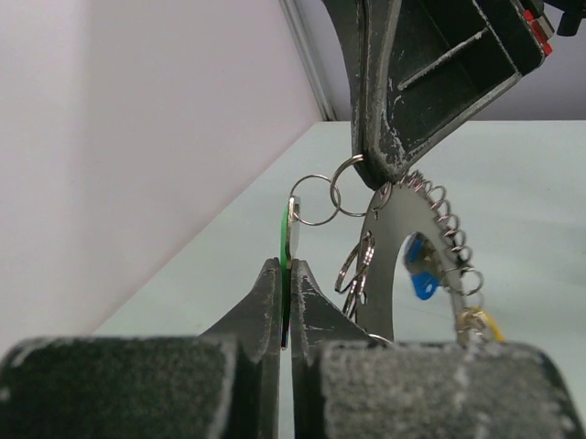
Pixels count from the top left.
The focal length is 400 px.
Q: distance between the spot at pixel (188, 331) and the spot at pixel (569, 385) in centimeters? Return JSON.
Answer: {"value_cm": 47.5}
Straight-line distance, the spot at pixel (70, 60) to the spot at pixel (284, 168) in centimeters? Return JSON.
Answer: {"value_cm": 44.3}
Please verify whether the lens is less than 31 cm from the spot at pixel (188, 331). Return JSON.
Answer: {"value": false}
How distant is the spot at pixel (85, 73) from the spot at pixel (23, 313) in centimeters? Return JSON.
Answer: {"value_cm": 38.7}
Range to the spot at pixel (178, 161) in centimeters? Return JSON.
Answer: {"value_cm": 75.2}
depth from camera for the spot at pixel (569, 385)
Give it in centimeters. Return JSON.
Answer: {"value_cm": 35.5}
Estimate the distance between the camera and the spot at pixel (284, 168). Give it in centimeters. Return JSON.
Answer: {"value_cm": 87.2}
